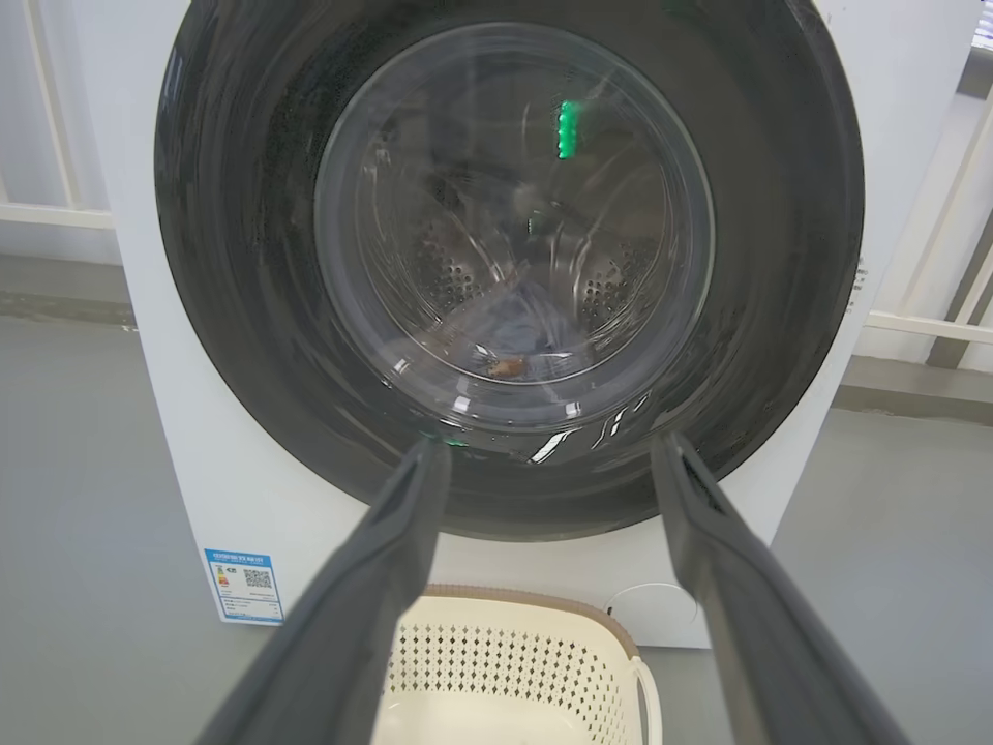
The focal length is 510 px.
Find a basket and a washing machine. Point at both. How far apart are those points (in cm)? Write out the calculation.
Basket: pixel (518, 668), depth ≈ 51.4 cm
Washing machine: pixel (509, 220), depth ≈ 39.7 cm
Gap across the image ≈ 42.5 cm
Depth gap = 51.4 − 39.7 = 11.7 cm
Distance = √(gap across the image² + depth gap²) = √(42.5² + 11.7²) = 44.1 cm
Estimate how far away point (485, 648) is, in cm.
50.7
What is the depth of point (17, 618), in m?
0.52
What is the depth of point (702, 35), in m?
0.29
